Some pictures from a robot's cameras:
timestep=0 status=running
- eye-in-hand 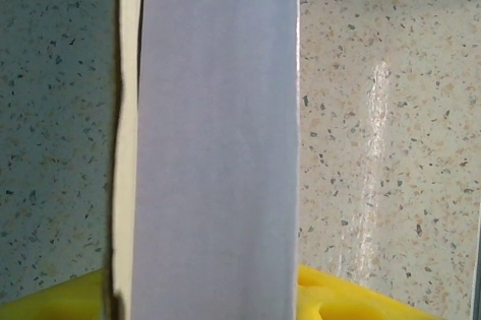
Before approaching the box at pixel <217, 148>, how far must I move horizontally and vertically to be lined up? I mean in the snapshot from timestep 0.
About 0.1 inches to the right and 1.7 inches up.
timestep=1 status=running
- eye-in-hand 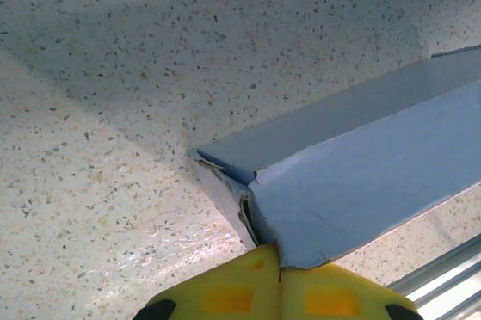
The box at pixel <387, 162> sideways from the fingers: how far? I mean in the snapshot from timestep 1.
Estimate: 1.3 inches to the right.
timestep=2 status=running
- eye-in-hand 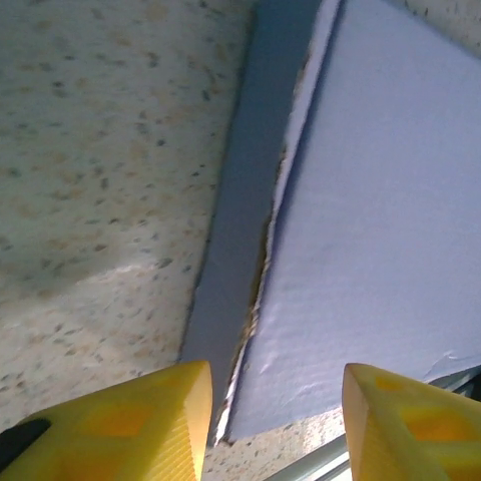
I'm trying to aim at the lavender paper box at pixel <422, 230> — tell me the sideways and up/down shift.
2.1 inches to the right and 0.4 inches up, then it's aligned.
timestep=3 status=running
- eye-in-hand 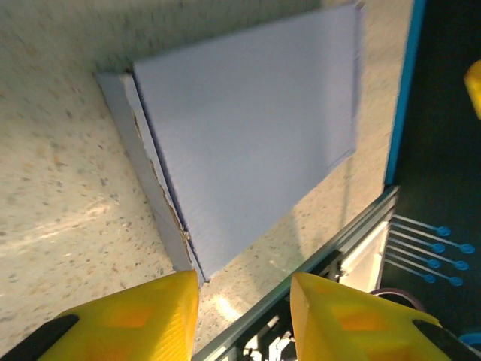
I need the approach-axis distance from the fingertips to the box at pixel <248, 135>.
The box at pixel <248, 135>: 4.1 inches.
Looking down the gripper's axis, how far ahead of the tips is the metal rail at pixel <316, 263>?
It's 8.7 inches.
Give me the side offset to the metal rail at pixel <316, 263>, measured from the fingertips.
About 3.6 inches to the right, I think.
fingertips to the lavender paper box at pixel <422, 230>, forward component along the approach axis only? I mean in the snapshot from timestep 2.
The lavender paper box at pixel <422, 230> is 2.5 inches ahead.
